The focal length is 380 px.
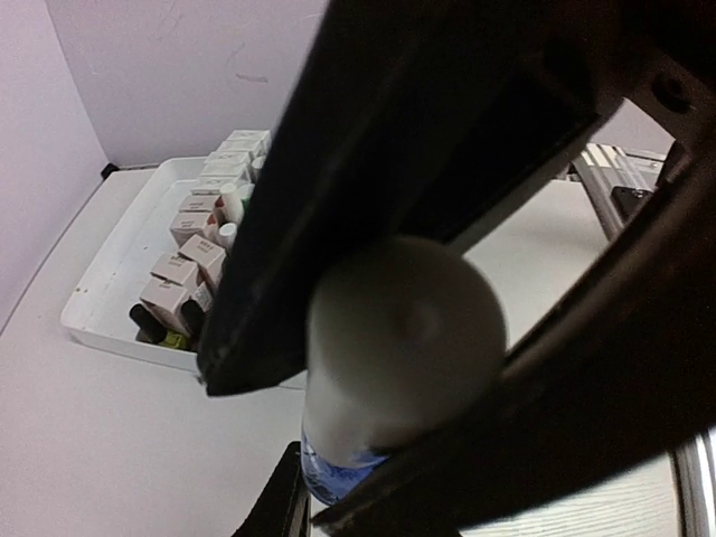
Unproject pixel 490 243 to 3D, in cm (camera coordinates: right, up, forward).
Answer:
(14.7, 1.9, 37.5)

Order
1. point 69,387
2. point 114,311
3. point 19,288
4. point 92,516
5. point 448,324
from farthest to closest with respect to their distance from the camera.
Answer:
point 19,288, point 114,311, point 69,387, point 92,516, point 448,324

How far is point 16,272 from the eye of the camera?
0.382m

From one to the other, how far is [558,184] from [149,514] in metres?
0.556

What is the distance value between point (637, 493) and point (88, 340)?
19.50 inches

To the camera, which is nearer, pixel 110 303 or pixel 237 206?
pixel 237 206

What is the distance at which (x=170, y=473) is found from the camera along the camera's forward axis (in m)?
0.239

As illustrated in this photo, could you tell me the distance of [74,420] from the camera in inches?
10.45

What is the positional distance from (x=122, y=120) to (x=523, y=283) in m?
0.596

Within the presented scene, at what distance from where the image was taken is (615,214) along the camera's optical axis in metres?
0.377

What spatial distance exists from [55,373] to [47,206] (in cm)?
27.8

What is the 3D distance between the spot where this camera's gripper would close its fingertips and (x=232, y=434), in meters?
0.206

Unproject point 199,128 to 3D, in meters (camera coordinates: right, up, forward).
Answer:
(-0.214, 0.194, 0.501)

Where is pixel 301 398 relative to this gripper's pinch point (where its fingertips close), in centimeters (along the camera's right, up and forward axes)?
(-3.5, -5.2, 18.6)

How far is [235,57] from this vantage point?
16.51 inches

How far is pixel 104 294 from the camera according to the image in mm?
357

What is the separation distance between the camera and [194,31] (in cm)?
39.5

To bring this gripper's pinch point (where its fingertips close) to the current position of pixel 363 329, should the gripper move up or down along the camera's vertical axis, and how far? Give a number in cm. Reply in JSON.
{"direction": "up", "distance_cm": 4.5}

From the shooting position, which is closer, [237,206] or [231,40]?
[237,206]

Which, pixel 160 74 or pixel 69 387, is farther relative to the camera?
pixel 160 74

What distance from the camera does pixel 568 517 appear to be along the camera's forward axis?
196 mm

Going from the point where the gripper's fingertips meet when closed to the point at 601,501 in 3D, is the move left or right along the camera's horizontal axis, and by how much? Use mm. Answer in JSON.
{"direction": "right", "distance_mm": 186}

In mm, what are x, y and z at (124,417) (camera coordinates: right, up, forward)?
(-191, -133, 269)

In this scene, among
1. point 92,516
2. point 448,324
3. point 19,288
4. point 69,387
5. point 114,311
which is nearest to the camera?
point 448,324

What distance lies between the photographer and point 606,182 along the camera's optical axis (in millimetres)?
414

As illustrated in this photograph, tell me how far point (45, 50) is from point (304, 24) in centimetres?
38.9

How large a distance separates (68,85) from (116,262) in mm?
325
